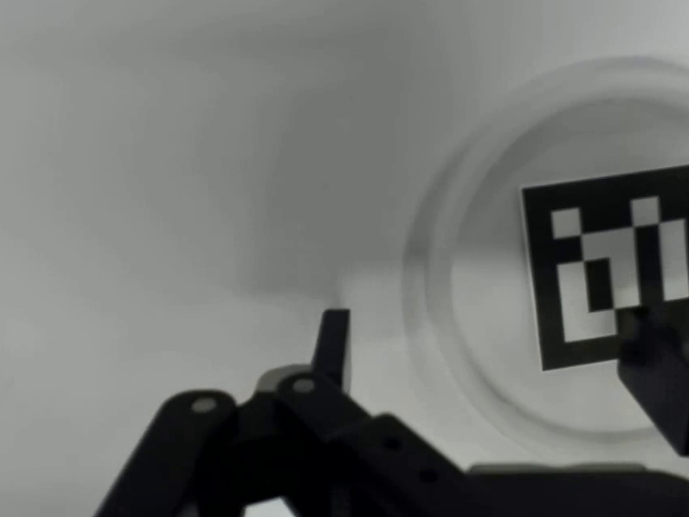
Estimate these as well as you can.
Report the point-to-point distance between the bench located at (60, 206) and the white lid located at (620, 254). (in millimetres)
162 mm.

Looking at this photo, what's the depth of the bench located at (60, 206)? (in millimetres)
170 mm.

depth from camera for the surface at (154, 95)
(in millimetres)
166 mm.

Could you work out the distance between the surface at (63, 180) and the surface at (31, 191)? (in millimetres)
9 mm.

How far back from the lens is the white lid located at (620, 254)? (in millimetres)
173 mm.

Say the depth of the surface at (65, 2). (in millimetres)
163 mm.

